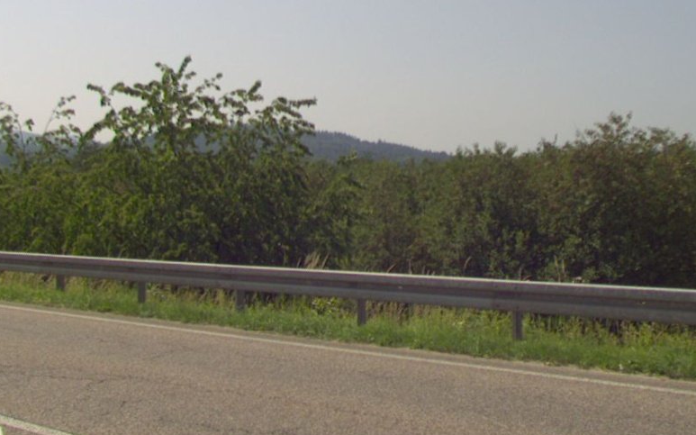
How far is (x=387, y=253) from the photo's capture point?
3219 cm

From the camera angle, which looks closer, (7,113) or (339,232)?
(339,232)

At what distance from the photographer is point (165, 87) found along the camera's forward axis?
22.7 meters

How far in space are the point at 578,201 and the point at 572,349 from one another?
61.4ft

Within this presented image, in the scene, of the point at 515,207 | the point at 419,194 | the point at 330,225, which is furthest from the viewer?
the point at 419,194

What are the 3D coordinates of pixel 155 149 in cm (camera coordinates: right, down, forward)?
(-544, -187, 2511)

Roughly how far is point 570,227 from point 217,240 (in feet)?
40.6

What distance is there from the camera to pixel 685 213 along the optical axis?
85.7 ft

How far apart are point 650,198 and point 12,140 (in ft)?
67.3

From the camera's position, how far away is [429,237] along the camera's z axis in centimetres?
3115

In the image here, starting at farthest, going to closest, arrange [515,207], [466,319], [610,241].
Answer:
1. [515,207]
2. [610,241]
3. [466,319]

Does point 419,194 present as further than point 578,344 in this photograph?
Yes

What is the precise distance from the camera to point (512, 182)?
99.6 ft

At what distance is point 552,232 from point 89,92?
14357 mm

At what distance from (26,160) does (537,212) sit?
16.3 metres

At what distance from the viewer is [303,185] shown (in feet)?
73.5

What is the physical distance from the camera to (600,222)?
27780 mm

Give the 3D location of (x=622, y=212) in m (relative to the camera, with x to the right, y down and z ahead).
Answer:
(8.09, -0.15, 26.85)

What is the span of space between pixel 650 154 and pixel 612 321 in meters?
20.3

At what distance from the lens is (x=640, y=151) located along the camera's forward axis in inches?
1052

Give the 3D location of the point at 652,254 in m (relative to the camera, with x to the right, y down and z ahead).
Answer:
(8.63, 1.01, 25.93)

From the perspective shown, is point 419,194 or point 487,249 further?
point 419,194

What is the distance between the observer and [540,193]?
30.1 m
